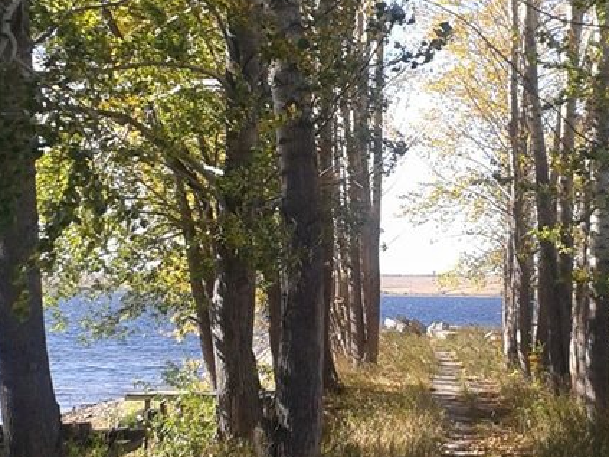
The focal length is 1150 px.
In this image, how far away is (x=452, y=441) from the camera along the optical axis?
15944 millimetres

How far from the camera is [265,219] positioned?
10492mm

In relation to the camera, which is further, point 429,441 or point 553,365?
point 553,365

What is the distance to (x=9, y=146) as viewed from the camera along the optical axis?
22.5ft

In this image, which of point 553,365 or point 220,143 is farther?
point 553,365

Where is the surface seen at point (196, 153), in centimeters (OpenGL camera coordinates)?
(-126, 88, -1351)

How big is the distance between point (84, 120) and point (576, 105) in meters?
12.9

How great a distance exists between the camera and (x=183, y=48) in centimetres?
1101

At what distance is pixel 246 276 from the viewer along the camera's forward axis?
12938 millimetres

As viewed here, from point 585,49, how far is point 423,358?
18325mm

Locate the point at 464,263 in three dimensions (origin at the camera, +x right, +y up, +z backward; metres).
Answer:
(5.52, -1.20, -39.41)

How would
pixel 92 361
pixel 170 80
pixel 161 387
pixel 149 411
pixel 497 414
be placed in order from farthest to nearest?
1. pixel 92 361
2. pixel 161 387
3. pixel 497 414
4. pixel 149 411
5. pixel 170 80

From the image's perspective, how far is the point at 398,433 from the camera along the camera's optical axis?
13851 millimetres

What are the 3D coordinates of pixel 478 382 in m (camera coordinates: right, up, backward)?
(4.08, -3.61, -26.69)

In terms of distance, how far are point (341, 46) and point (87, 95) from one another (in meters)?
3.80

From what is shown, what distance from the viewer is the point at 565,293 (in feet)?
64.4

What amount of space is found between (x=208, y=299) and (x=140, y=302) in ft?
3.16

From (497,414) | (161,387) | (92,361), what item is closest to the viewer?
(497,414)

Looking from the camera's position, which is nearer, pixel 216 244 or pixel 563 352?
pixel 216 244

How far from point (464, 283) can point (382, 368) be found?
16961mm

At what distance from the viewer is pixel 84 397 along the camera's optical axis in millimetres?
38728

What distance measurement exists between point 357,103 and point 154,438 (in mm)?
4952

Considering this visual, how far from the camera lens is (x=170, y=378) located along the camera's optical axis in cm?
1779
